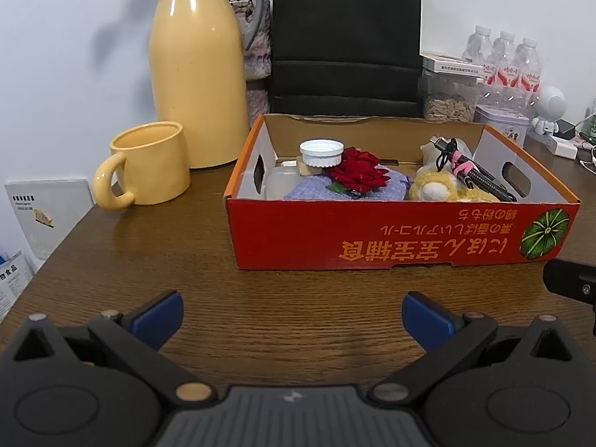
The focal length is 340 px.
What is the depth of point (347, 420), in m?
0.05
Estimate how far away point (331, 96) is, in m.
0.56
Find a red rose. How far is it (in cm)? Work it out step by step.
Position in the image: (356, 172)
Edge pixels: (342, 156), (375, 187)
Size in pixels = √((375 - 342)² + (187 - 156)²) = 45 px
Real size ≈ 4.3 cm
Depth = focal length × real size / size in pixels = 340 × 4.3 / 45 = 32.5 cm
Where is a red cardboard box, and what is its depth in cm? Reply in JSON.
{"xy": [274, 234], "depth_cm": 26.0}
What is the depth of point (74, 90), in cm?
68.3
